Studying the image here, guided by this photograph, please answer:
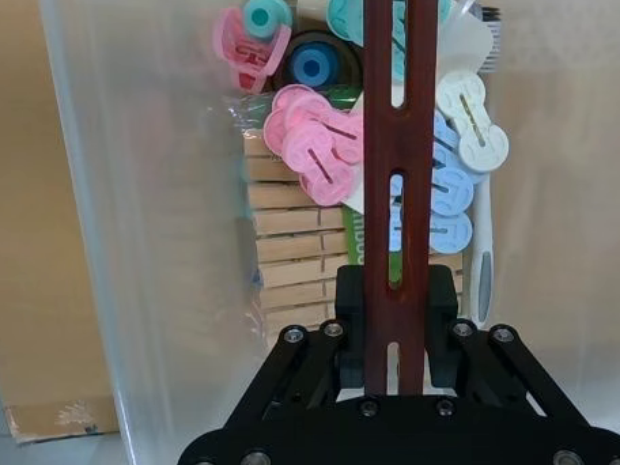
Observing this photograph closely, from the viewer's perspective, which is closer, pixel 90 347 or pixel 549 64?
pixel 549 64

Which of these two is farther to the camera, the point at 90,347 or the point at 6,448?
the point at 6,448

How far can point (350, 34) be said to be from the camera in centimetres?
26.4

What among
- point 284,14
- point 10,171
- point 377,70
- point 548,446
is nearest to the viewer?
point 548,446

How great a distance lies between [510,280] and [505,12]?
169 millimetres

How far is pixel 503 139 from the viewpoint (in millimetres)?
260

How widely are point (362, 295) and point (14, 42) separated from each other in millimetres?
249

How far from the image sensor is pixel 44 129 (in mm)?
310

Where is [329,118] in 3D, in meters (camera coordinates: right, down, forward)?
(0.010, -0.054, 0.256)

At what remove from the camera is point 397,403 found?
0.403 feet

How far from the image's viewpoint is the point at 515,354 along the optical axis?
14.4 centimetres

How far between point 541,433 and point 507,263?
0.810ft

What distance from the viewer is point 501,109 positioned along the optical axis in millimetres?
312

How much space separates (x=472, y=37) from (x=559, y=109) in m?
0.096

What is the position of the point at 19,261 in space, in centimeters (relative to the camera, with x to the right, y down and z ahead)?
(-17.3, 1.7, 33.5)

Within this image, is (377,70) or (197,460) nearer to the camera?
(197,460)

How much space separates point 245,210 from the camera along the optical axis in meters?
0.325

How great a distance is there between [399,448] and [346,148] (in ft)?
0.555

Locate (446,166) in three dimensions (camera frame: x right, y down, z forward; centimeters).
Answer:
(6.9, -3.3, 26.4)

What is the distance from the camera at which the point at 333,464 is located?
0.110 m

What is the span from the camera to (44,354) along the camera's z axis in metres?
0.355

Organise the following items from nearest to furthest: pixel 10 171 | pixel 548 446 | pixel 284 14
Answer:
pixel 548 446
pixel 284 14
pixel 10 171

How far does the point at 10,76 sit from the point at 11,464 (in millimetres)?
909
